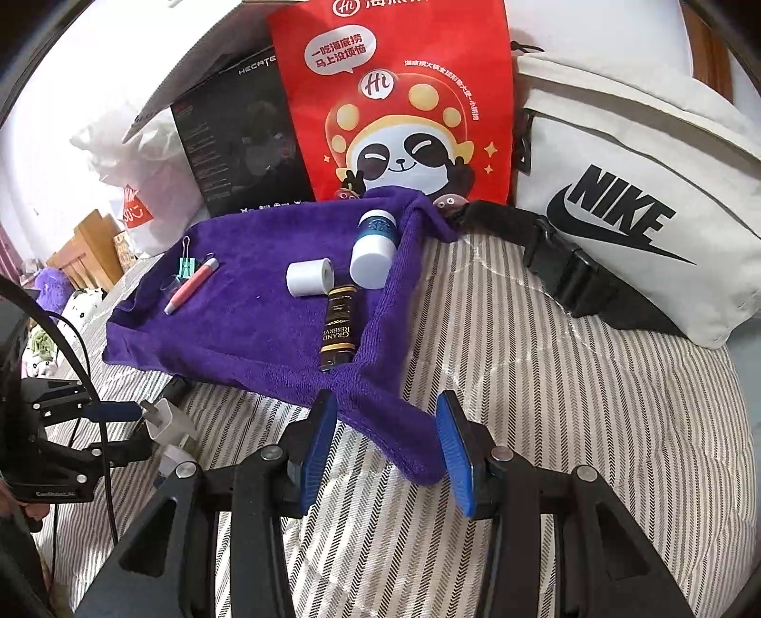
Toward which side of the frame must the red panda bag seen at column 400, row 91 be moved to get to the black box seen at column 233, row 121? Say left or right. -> left
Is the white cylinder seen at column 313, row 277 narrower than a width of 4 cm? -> yes
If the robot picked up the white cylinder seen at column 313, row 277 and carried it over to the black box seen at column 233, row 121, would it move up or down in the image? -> up
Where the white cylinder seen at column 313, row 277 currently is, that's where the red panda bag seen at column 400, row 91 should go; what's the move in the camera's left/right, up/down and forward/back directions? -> left by 6.8 cm, down by 18.1 cm and forward by 0.7 cm
